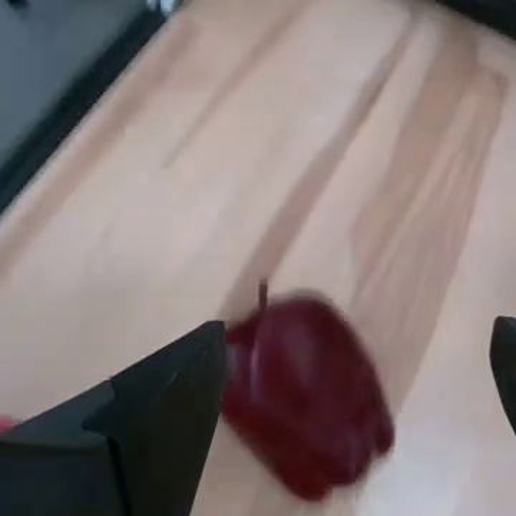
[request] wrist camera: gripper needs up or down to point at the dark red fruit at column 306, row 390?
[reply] down
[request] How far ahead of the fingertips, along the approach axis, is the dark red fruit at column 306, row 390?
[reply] 3 inches
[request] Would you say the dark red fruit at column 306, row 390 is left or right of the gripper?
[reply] left
